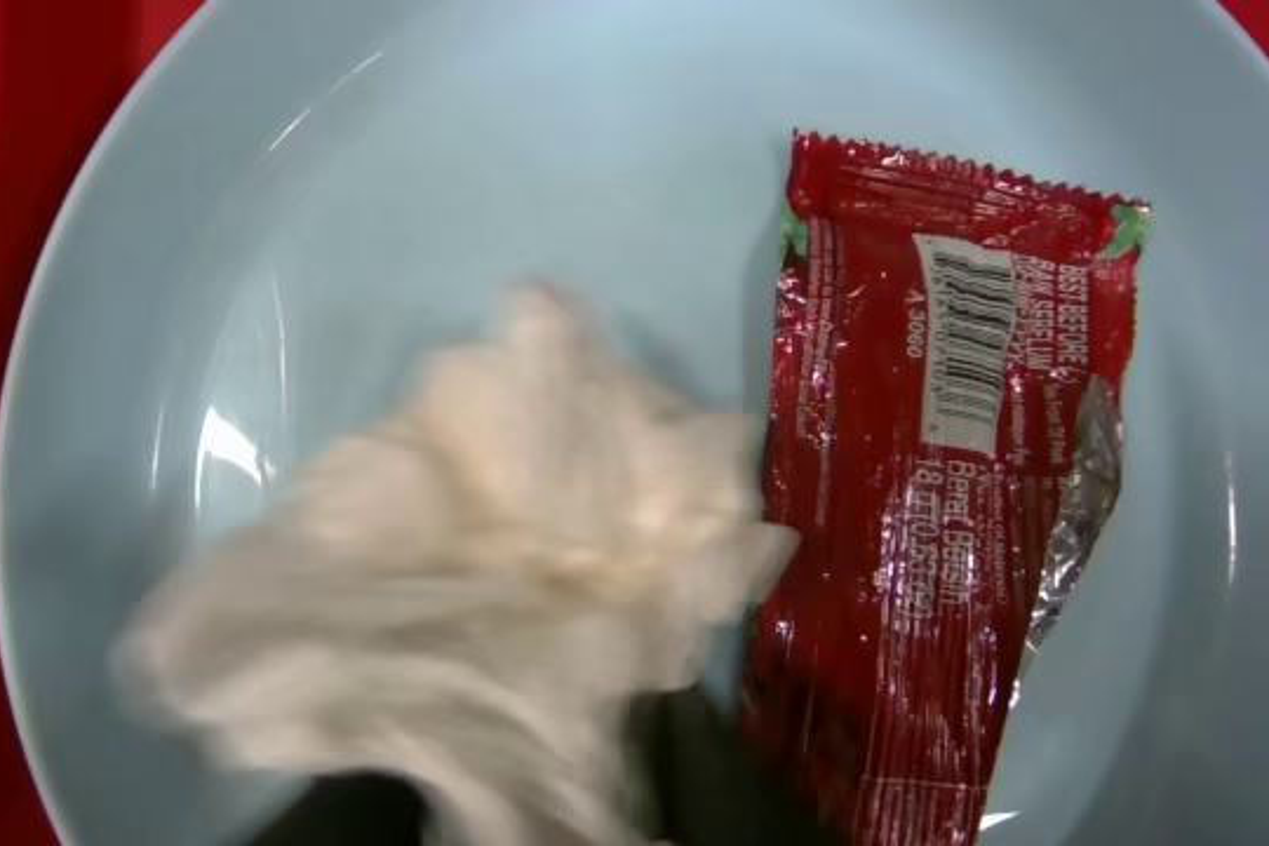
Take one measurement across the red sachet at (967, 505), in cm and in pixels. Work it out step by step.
Real size ≈ 4.9 cm
Edge pixels: (764, 481), (1100, 521)
Size in pixels = sqrt((1100 - 764)^2 + (521 - 481)^2) = 338 px
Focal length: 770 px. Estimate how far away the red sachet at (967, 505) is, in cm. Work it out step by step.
Distance from the camera = focal length * real size / size in pixels = 770 * 4.9 / 338 = 11.2 cm
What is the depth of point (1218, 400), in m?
0.12
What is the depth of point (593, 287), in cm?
12.0
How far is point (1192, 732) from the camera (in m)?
0.12
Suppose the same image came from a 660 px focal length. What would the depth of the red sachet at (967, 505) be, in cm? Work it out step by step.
Distance from the camera = focal length * real size / size in pixels = 660 * 4.9 / 338 = 9.6 cm
